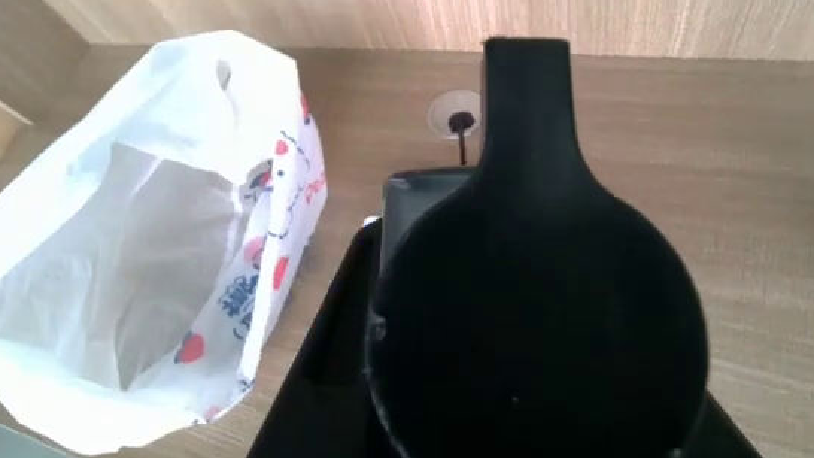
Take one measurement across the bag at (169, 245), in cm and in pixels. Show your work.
Physical size ≈ 31.2 cm
Opposite edges: (10, 411), (306, 104)
Apparent size = √((306 - 10)² + (411 - 104)²) = 426 px
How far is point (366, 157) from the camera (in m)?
0.480
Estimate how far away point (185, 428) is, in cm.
40.1
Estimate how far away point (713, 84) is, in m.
0.418
